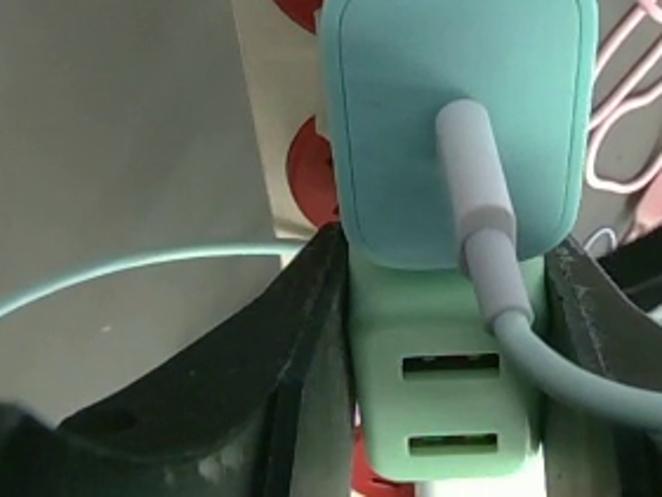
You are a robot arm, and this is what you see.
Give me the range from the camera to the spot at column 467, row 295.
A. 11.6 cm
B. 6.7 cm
A. 11.6 cm
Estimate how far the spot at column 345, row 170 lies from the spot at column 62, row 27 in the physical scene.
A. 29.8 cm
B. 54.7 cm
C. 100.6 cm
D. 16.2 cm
D. 16.2 cm
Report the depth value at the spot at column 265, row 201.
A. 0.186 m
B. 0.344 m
B. 0.344 m
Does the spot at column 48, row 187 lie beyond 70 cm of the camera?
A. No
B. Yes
A. No
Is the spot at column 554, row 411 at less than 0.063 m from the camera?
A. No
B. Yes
A. No
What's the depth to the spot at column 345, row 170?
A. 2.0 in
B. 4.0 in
B. 4.0 in
